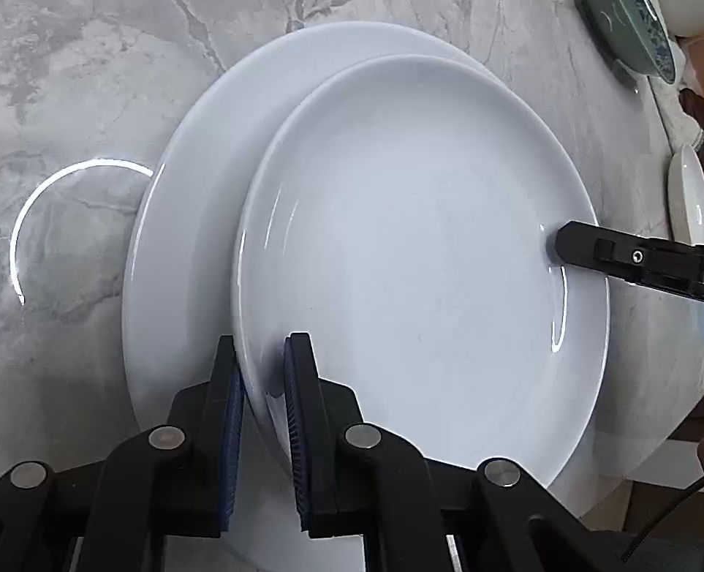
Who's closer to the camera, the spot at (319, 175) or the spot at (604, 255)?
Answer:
The spot at (319, 175)
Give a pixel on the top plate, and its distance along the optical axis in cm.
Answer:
(423, 264), 16.8 cm
